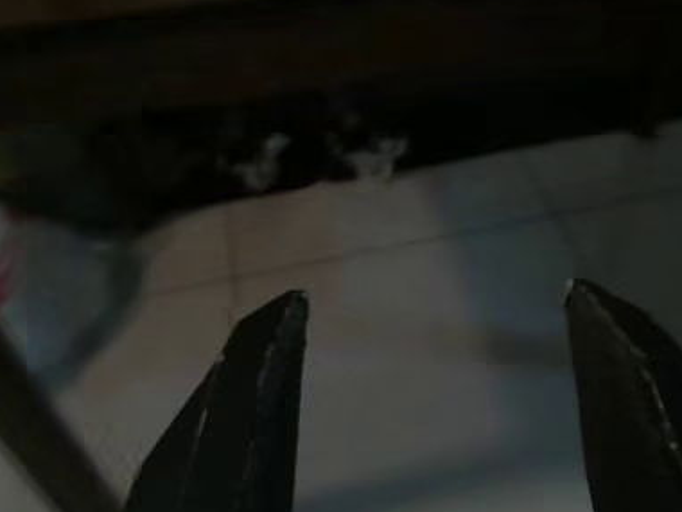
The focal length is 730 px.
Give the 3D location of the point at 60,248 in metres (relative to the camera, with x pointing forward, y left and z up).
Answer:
(1.088, 0.407, 0.012)

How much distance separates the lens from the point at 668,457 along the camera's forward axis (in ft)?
0.24

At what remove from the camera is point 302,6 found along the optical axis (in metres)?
0.40

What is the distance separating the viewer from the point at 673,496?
0.238 ft

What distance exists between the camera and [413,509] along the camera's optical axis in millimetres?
890

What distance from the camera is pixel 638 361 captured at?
0.09 m

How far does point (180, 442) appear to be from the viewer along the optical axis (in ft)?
0.27

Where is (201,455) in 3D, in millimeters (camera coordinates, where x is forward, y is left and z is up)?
(77, 14, -20)

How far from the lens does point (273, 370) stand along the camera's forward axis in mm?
89

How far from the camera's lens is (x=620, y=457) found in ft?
0.28

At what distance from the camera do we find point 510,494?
0.89m
